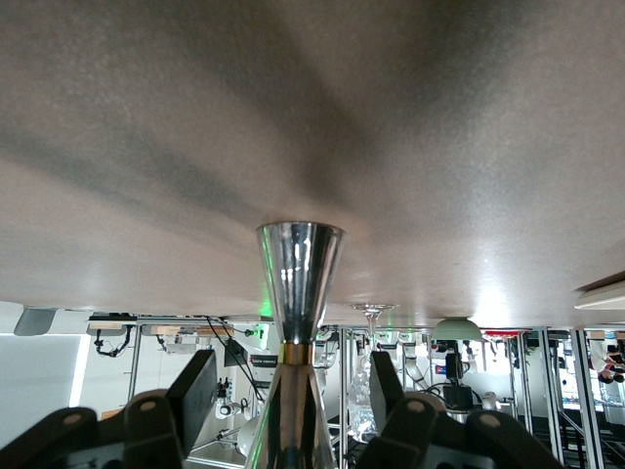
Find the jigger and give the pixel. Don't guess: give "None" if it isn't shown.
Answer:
(299, 283)
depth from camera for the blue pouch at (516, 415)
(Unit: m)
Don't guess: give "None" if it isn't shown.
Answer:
None
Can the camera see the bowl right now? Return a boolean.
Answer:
True
